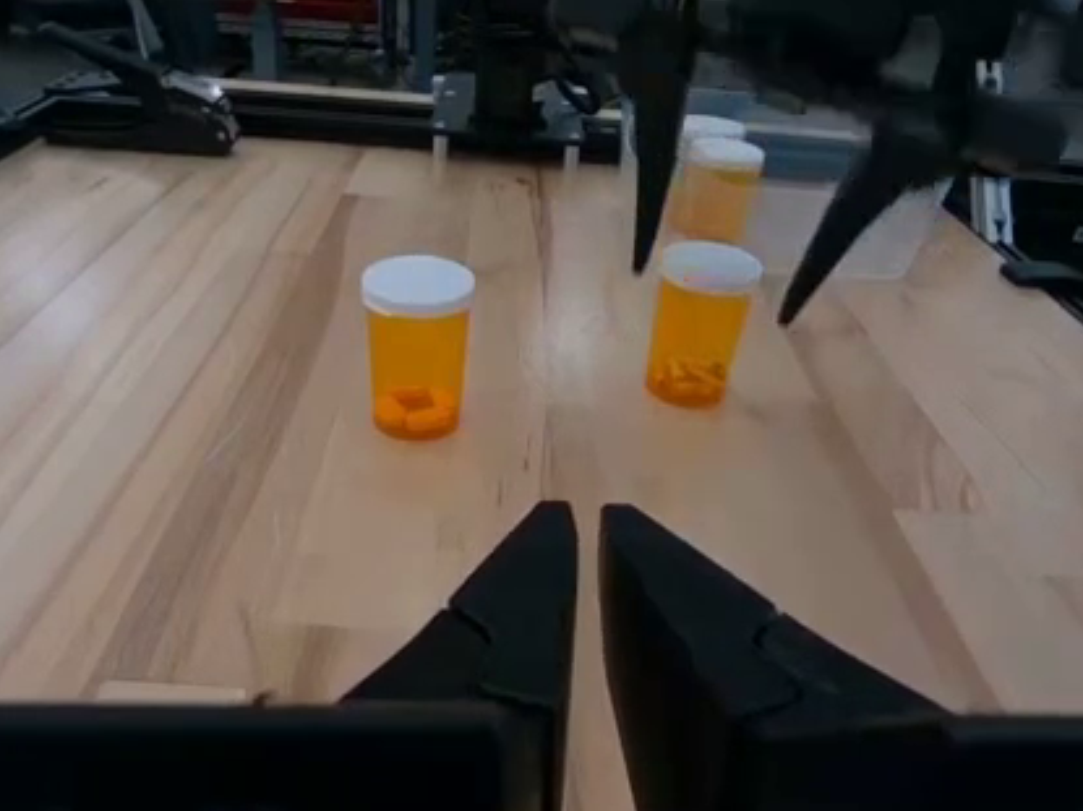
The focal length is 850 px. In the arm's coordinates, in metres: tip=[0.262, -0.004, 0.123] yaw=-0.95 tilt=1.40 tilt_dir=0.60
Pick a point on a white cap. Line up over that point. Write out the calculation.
White cap: pixel (416, 288)
Where the gripper would land: below the picture
Offset right in the picture ≈ -0.047 m
Offset up in the picture ≈ 0.233 m
Picture right, in the arm's axes = (cos(yaw), sin(yaw)) = (cos(-0.95), sin(-0.95)) = (0.582, -0.813)
Picture up, in the arm's axes = (-sin(yaw), cos(yaw)) = (0.813, 0.582)
Move = offset right · picture right + offset up · picture up = -0.047 · (0.582, -0.813) + 0.233 · (0.813, 0.582) = (0.162, 0.174) m
Goal = tip + move = (0.262, -0.004) + (0.162, 0.174) = (0.424, 0.170) m
Length of the move = √(0.162² + 0.174²) = 0.238 m
Already lined up (within 0.02 m)? 0.238 ≥ 0.02, so no
